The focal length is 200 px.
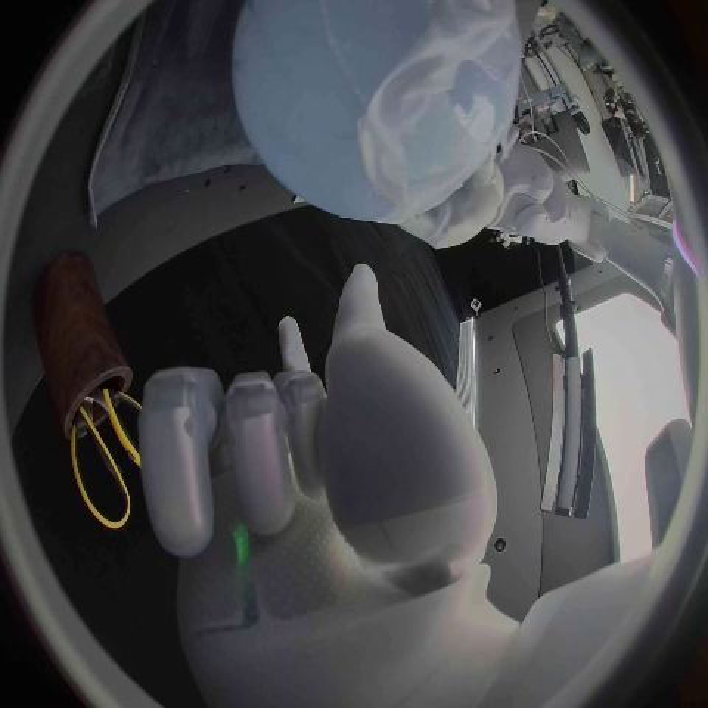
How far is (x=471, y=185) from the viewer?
16.0 cm

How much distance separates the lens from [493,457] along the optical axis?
1302mm

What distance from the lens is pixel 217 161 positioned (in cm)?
14.5

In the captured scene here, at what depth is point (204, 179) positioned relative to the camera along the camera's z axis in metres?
0.154

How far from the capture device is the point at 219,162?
5.84 inches
